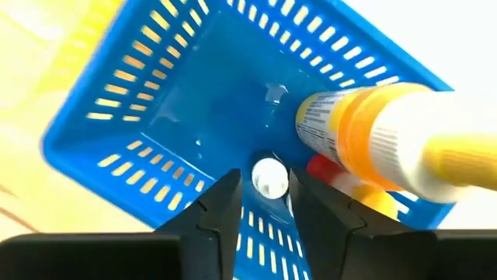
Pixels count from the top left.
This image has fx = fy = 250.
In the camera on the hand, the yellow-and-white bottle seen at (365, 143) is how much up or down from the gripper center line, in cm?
up by 2.7
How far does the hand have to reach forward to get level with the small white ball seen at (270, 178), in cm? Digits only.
0.9
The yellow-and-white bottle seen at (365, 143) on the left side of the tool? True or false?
False.
